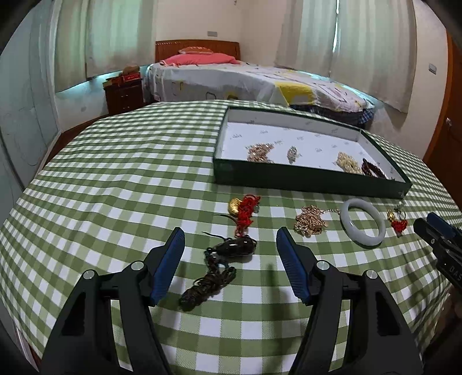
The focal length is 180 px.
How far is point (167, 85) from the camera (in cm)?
130.1
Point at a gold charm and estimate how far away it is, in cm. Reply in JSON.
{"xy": [233, 206], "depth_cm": 17.7}
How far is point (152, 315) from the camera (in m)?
0.10
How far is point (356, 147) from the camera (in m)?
0.33
